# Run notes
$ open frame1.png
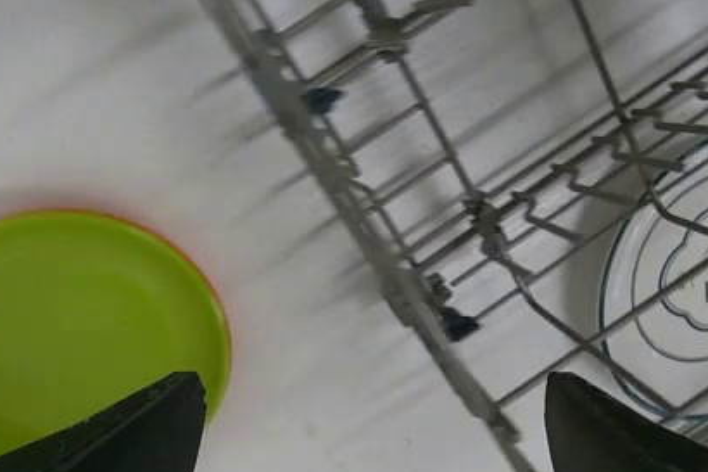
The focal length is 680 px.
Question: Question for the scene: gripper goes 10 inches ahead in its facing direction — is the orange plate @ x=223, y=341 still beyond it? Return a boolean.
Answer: false

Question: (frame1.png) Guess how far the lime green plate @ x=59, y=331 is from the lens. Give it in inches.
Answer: It's roughly 13.2 inches from the lens.

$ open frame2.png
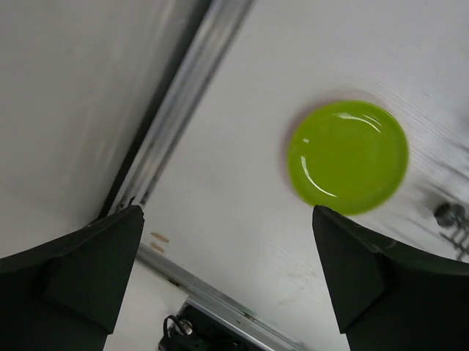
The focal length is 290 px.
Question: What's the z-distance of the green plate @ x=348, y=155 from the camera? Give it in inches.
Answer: I'd say 15.0 inches.

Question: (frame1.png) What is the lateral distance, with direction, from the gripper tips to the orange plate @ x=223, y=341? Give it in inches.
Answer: Approximately 3.3 inches left.

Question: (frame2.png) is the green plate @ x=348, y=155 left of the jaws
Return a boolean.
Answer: false

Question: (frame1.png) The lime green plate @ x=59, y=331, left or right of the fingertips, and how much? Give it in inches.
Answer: Just about 6.4 inches left.

